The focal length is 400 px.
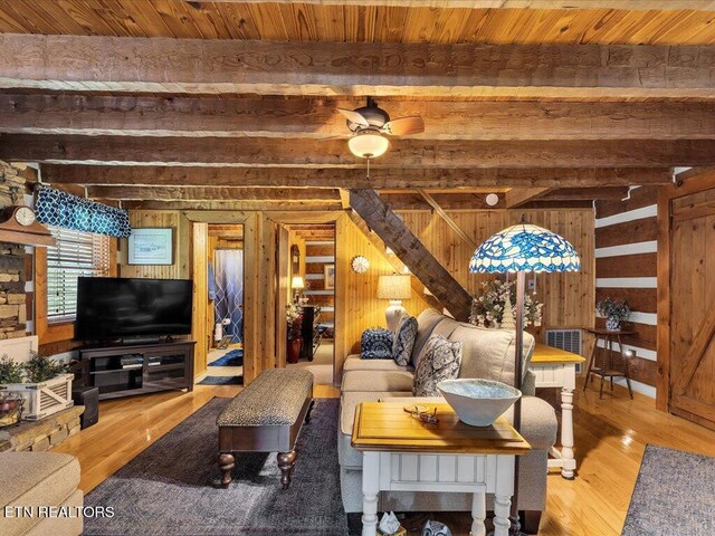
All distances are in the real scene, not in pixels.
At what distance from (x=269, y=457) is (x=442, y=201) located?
13.3ft

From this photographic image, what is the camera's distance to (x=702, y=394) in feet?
13.2

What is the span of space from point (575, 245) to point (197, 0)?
5853 mm

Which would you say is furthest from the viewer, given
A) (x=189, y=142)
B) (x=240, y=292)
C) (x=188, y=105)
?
(x=240, y=292)

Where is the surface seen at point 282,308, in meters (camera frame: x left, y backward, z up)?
(1.11, -5.89, -0.60)

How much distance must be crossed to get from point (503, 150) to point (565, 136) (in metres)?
0.63

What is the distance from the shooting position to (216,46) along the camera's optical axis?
210 cm

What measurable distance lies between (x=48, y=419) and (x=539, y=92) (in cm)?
429

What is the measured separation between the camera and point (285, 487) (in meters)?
2.69

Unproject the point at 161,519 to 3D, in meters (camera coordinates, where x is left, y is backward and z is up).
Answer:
(1.15, -2.34, -1.47)

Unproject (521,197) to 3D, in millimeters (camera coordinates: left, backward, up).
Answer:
(-2157, -5277, 935)

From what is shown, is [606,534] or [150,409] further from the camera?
[150,409]

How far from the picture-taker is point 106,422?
3938 millimetres

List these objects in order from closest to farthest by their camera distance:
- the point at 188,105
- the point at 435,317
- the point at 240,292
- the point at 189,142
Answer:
the point at 188,105
the point at 189,142
the point at 435,317
the point at 240,292

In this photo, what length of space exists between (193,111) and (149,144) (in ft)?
2.86

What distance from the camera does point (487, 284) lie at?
17.0 ft

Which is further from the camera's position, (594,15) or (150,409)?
(150,409)

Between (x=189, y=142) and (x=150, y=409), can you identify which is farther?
(x=150, y=409)

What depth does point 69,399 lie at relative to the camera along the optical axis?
359 centimetres

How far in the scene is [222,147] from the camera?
3.40 meters

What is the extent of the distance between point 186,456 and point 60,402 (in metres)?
1.27

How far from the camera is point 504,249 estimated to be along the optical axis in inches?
76.9

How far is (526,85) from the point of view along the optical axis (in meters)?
2.13
